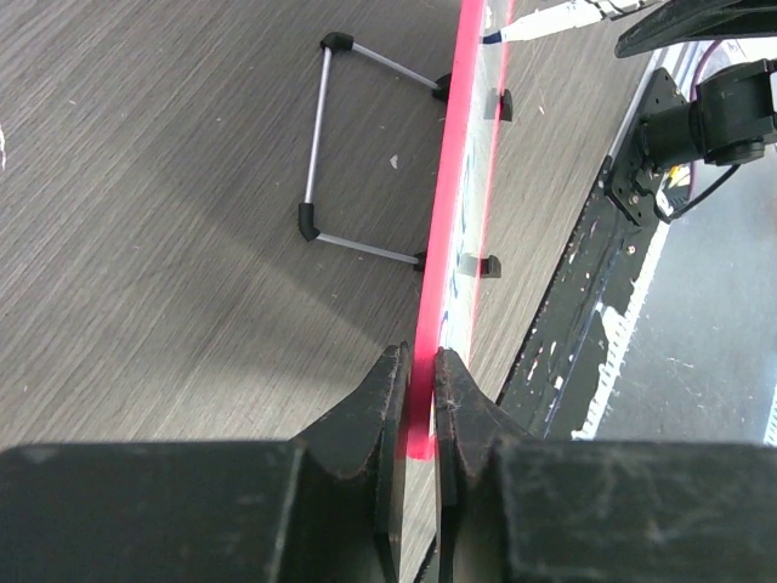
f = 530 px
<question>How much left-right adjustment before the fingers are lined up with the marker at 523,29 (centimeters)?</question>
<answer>Maybe 3.8 cm right.</answer>
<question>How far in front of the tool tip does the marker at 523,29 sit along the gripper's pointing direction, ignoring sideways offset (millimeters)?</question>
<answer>111 mm in the pointing direction.</answer>
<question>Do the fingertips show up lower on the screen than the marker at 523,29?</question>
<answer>Yes.</answer>
